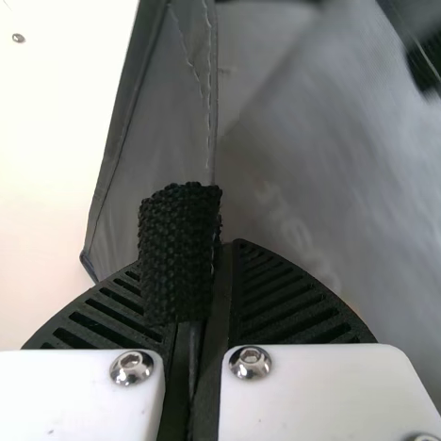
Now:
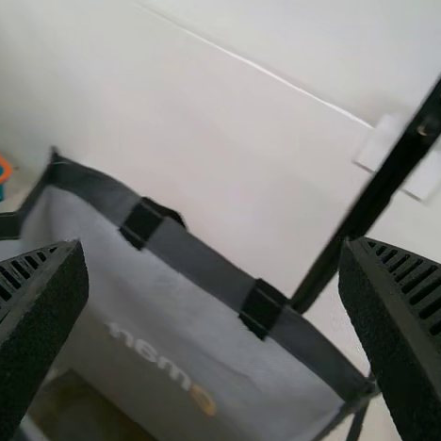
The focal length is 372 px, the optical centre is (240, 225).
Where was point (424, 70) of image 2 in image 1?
out of view
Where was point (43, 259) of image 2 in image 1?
on the gripper
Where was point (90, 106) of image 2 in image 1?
out of view
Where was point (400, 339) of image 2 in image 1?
on the gripper
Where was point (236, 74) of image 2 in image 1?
out of view
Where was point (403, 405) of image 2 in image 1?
on the gripper
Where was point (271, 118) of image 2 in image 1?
out of view
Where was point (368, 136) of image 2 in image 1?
out of view
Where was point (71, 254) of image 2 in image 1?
on the gripper
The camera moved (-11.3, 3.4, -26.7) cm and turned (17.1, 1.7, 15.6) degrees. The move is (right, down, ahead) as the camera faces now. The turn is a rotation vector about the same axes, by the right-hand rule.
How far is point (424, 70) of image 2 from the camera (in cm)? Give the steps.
Match in image 1: out of view, so can't triangulate
Depth by eye ≈ 53.3 cm
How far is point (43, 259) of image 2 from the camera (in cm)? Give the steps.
Match in image 1: it moves with the camera, so can't triangulate
Depth by eye ≈ 10.1 cm
